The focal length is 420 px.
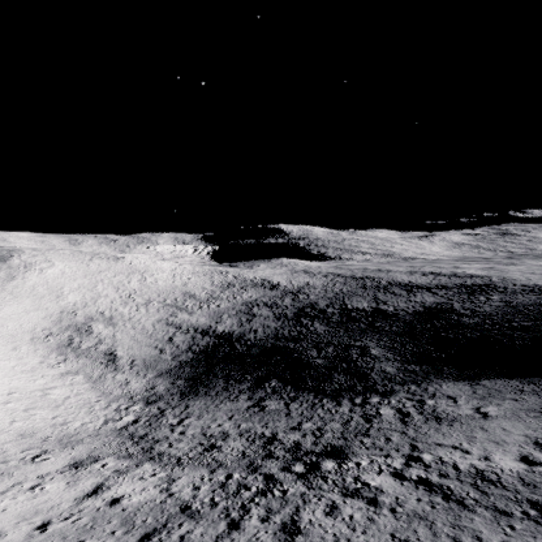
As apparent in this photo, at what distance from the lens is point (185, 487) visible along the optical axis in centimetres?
1934

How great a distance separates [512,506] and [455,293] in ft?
195

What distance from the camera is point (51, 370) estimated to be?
5184cm

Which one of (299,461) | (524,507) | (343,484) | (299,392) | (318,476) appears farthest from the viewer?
(299,392)

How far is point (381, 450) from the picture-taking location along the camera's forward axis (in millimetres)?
20510

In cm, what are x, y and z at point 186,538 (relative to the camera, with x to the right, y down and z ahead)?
(-250, 839, 1393)

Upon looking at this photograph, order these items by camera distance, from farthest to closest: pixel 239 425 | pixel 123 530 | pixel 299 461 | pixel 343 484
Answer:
pixel 239 425
pixel 299 461
pixel 343 484
pixel 123 530

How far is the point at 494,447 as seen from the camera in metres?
17.7

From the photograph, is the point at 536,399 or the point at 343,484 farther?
the point at 536,399

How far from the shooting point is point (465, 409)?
966 inches

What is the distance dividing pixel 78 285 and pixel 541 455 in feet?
251

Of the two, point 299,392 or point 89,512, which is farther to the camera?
point 299,392

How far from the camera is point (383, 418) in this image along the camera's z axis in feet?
85.7

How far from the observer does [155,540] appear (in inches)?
558

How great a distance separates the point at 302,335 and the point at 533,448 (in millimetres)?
41629

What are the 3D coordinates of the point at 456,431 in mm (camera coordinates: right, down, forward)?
(9739, 8411, 20927)

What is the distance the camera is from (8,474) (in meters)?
23.8

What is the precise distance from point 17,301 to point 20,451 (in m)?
45.4

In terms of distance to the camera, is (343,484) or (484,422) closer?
(343,484)

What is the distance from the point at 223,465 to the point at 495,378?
21095 millimetres

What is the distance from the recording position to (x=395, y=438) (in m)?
21.9

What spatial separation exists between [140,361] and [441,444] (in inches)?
1752

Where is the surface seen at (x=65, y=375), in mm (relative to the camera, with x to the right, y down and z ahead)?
(-22410, 11695, 50858)
